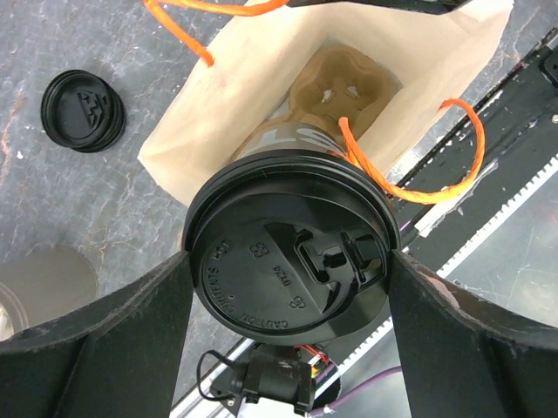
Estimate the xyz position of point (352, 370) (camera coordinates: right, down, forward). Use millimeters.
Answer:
(101, 222, 511)

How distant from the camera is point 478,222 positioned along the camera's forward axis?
1.589 ft

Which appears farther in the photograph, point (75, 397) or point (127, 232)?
point (127, 232)

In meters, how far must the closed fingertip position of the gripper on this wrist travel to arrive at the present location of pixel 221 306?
0.036

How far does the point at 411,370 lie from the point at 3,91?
1.948 feet

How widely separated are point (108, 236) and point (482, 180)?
50.0cm

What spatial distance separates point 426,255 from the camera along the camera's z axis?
1.610ft

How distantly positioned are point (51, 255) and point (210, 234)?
43.5cm

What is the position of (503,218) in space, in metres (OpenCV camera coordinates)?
(0.296, 0.012, 0.483)

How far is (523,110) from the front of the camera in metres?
0.471

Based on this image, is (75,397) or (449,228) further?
(449,228)

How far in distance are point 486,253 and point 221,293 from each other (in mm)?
450

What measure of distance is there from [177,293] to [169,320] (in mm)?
10

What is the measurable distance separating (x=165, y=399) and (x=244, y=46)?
21.5 centimetres

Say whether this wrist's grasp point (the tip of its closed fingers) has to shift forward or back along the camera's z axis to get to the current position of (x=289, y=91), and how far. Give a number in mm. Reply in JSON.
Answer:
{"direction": "forward", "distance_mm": 301}

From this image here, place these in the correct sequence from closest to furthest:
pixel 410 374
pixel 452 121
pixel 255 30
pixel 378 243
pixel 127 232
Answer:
pixel 410 374, pixel 378 243, pixel 255 30, pixel 452 121, pixel 127 232

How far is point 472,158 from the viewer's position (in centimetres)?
47.9

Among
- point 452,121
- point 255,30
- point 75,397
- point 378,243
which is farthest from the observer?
point 452,121

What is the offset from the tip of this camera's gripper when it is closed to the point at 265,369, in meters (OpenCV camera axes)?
(-0.018, 0.144, 0.231)

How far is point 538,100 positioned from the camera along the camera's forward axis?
0.469 metres

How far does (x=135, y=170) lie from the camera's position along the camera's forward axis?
50.4 cm

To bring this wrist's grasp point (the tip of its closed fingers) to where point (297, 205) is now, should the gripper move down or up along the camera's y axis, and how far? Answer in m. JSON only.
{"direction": "up", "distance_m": 0.020}

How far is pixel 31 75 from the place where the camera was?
500mm

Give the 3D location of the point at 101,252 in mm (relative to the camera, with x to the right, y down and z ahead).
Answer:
(-238, 58, 516)

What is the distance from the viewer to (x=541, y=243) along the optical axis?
0.483m

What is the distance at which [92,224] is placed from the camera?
513 millimetres

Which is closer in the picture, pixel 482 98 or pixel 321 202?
pixel 321 202
